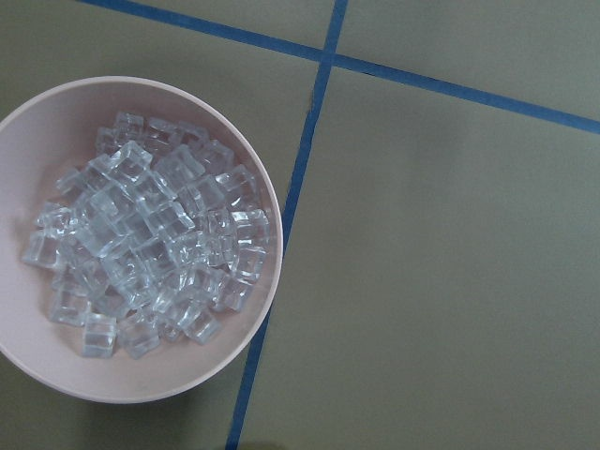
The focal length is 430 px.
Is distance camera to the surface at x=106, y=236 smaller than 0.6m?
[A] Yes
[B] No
A

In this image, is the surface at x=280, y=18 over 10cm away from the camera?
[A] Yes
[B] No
A

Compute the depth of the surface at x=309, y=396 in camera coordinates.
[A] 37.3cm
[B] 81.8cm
A

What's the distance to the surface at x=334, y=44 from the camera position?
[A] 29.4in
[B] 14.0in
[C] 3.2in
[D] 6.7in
B

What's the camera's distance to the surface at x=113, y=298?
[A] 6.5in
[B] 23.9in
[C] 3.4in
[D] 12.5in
D

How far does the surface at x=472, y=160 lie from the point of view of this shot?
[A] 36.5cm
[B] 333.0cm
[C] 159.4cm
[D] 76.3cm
A

